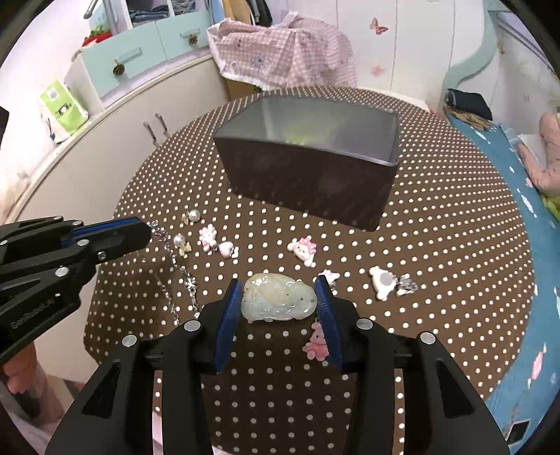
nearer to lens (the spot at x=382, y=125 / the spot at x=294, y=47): the spot at x=382, y=125
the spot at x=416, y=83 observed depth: 100 centimetres
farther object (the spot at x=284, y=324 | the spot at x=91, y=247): the spot at x=284, y=324
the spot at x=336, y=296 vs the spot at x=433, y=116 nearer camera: the spot at x=336, y=296
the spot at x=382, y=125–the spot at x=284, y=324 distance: 20 centimetres
